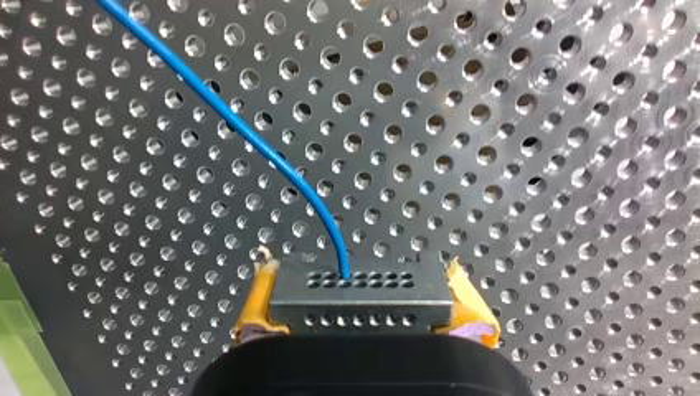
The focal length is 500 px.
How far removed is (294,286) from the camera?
0.12 metres

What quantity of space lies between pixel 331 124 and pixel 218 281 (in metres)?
0.12

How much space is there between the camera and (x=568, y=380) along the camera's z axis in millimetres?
285

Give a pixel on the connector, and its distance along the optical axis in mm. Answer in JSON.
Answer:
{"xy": [360, 306], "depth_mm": 109}

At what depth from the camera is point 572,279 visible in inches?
10.13

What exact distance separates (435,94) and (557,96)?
0.174 ft

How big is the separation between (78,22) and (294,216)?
0.14 metres

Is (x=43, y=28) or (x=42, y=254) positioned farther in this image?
(x=42, y=254)

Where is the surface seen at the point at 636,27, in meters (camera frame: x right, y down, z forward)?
(0.116, -0.076, 0.204)

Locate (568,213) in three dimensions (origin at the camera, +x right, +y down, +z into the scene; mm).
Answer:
(105, 1, 242)

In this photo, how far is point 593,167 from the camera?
0.23 metres

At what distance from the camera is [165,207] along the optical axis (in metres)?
0.27

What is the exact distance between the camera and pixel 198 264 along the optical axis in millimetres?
284

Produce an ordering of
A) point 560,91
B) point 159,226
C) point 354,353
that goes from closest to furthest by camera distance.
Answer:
1. point 354,353
2. point 560,91
3. point 159,226

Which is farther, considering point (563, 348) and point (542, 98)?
point (563, 348)

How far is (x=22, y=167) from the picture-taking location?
0.887 ft

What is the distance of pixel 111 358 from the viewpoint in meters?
0.33

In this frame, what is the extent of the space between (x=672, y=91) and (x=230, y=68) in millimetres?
195

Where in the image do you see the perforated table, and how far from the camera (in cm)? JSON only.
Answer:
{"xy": [535, 165], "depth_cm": 23.4}
